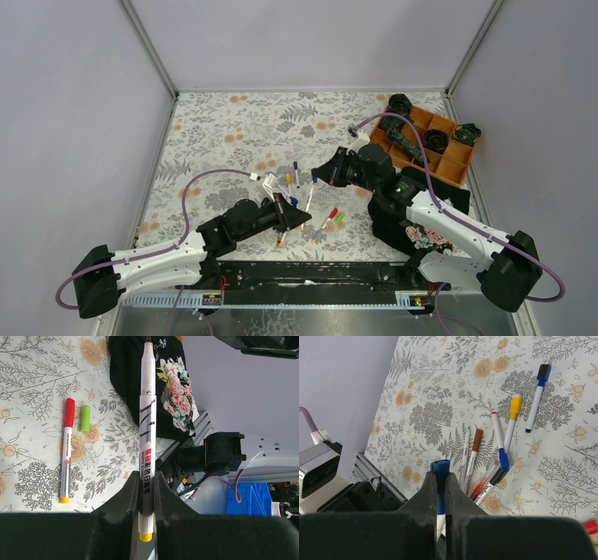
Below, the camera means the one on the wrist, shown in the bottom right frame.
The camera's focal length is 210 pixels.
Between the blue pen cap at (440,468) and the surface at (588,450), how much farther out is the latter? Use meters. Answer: 0.132
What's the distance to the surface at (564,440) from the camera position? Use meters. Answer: 0.291
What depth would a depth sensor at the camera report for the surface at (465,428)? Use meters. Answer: 0.417
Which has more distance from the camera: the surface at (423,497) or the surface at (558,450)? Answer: surface at (558,450)
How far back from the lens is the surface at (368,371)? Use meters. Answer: 0.671
